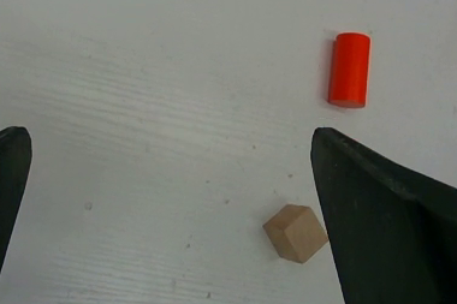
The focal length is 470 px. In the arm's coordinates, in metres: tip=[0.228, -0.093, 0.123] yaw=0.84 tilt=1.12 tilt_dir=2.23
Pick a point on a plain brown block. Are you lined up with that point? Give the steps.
Plain brown block: at (297, 236)
Where the gripper would land if lowered vertically: (96, 180)
Gap right in the image ≈ 0.119 m
Gap up in the image ≈ -0.033 m
Image right, in the arm's axes = (cos(yaw), sin(yaw)) = (cos(0.84), sin(0.84)) = (0.667, 0.745)
Image up, in the arm's axes = (-sin(yaw), cos(yaw)) = (-0.745, 0.667)
Move = gap right · image right + gap up · image up = 0.119 · (0.667, 0.745) + (-0.033) · (-0.745, 0.667) = (0.104, 0.067) m
Goal = tip + move = (0.228, -0.093) + (0.104, 0.067) = (0.332, -0.026) m
Length of the move = √(0.104² + 0.067²) = 0.124 m
Lined up (within 0.02 m)? 0.124 ≥ 0.02, so no
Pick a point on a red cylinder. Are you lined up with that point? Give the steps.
Red cylinder: at (348, 87)
Where the gripper would land if lowered vertically: (96, 180)
Gap right in the image ≈ 0.170 m
Gap up in the image ≈ 0.065 m
Image right, in the arm's axes = (cos(yaw), sin(yaw)) = (cos(0.84), sin(0.84)) = (0.667, 0.745)
Image up, in the arm's axes = (-sin(yaw), cos(yaw)) = (-0.745, 0.667)
Move = gap right · image right + gap up · image up = 0.170 · (0.667, 0.745) + 0.065 · (-0.745, 0.667) = (0.065, 0.170) m
Goal = tip + move = (0.228, -0.093) + (0.065, 0.170) = (0.293, 0.077) m
Length of the move = √(0.065² + 0.170²) = 0.182 m
Lined up (within 0.02 m)? 0.182 ≥ 0.02, so no
